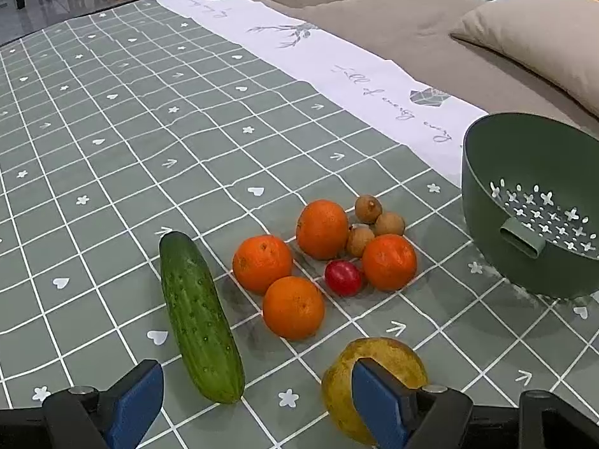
### If you spun the picture half a turn, which of the large yellow-green fruit @ (334, 397) or the small red fruit @ (344, 279) would sit lower in the frame? Format: JSON
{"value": "the small red fruit"}

### If the wrist rolled 180 degrees so the camera is upside down, would the cucumber show up to the left or right of the small red fruit @ (344, 279)? Format: JSON
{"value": "right"}

### To pan the camera from the small red fruit @ (344, 279) toward the green colander, which way should it not turn, left or right? Format: JSON
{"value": "left"}

### Which is nearer the right edge of the frame, the large yellow-green fruit @ (334, 397) or the green colander? Format: JSON
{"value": "the green colander"}

### Sorting objects by depth in ascending order, with depth measured from the camera, which comes first, the large yellow-green fruit @ (334, 397) or the green colander? Format: JSON
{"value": "the large yellow-green fruit"}

### Would the green colander need a longer hook than the large yellow-green fruit @ (334, 397) to pull it in to the camera? Format: JSON
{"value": "yes"}

